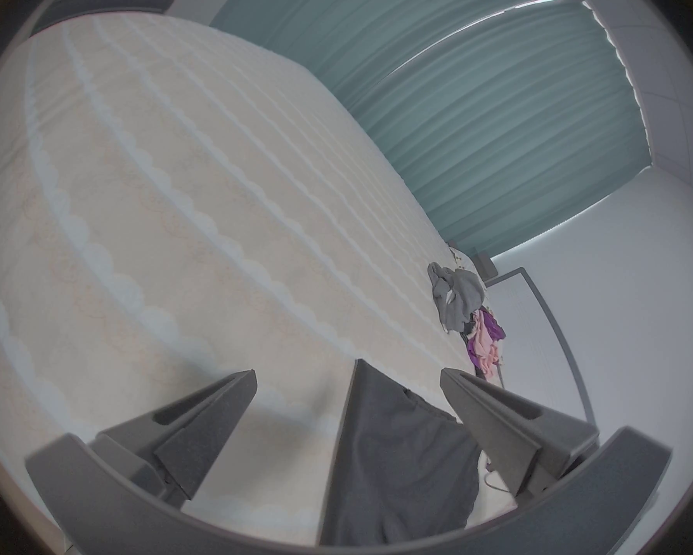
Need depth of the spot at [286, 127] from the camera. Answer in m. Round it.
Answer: 0.30 metres
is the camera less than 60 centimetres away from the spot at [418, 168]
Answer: no
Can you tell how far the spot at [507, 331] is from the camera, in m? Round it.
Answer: 1.05 metres
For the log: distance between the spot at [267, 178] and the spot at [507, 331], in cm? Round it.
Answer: 148 centimetres
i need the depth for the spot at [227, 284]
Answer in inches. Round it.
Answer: 5 inches
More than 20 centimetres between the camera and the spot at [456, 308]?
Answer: yes
